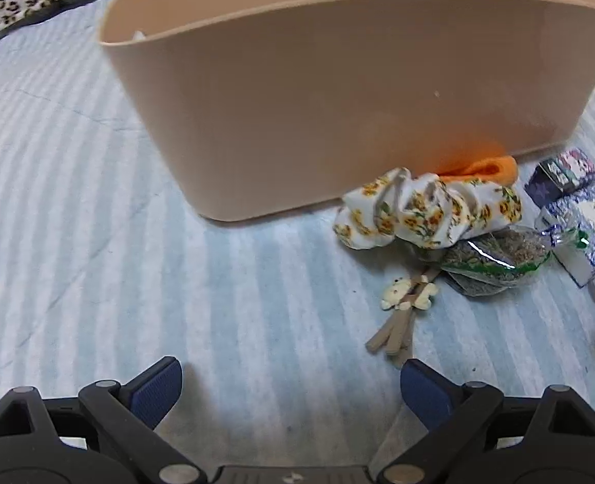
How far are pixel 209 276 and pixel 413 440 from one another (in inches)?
4.83

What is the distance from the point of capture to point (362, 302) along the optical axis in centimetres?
17.4

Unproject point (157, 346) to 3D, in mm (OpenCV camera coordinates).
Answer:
(-66, 48, 167)

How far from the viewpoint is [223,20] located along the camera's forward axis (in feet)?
0.352

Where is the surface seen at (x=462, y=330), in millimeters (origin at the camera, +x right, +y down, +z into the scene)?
(77, 40, 163)

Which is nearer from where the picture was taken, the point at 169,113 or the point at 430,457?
the point at 430,457

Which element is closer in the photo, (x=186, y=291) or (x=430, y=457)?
(x=430, y=457)

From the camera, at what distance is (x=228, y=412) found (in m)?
0.149

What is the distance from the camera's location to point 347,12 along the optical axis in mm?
113

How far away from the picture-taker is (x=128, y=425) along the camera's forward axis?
7.1cm

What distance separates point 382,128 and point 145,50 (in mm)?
104

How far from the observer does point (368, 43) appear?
125 mm

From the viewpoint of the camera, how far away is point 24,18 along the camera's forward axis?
1.549ft

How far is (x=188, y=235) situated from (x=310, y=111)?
0.318ft

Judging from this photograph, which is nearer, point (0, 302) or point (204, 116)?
point (204, 116)

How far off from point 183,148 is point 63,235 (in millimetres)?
115

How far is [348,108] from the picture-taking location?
151mm

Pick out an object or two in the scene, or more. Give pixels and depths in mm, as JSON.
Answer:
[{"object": "small cartoon box", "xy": [564, 172], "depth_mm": 186}, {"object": "blue-white tissue pack", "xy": [592, 230], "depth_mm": 165}, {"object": "sunflower-print scrunchie", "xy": [425, 212], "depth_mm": 134}, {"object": "small bear", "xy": [403, 310], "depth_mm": 158}, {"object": "beige plastic basket", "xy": [358, 85], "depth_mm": 141}, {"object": "orange cloth", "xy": [482, 166], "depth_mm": 194}]
